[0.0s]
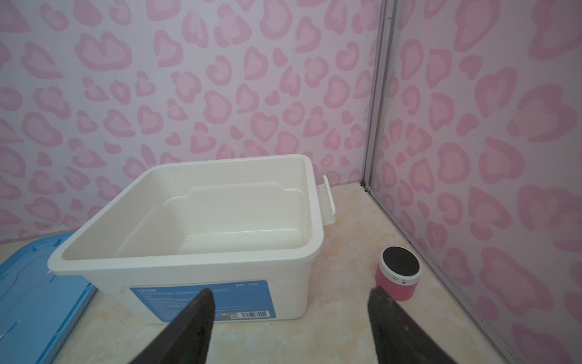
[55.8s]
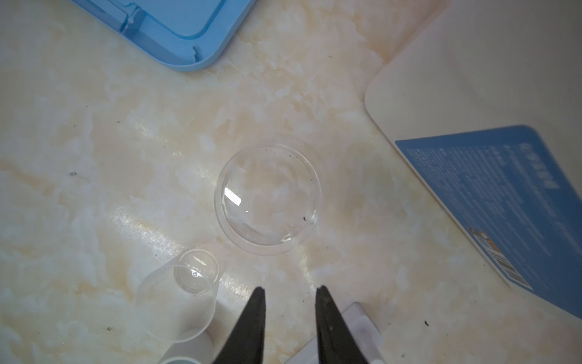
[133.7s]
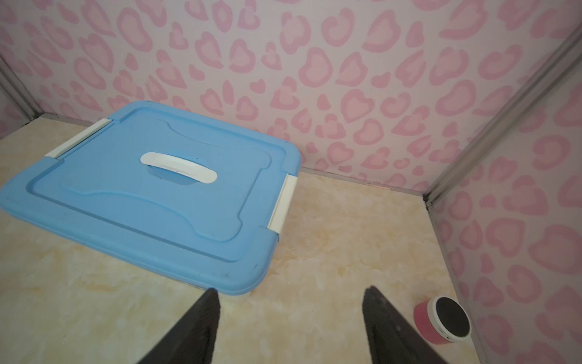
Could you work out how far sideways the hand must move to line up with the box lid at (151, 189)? 176 mm left
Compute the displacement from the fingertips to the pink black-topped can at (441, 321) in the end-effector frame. 246 mm right, 245 mm down, 133 mm forward
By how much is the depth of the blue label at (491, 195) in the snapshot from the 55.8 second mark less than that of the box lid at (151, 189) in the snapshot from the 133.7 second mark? 136 mm
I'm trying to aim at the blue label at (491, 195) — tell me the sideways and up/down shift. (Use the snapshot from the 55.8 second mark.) 129 mm right, 23 mm up
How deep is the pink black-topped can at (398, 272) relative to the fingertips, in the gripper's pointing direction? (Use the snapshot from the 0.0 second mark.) 157 mm
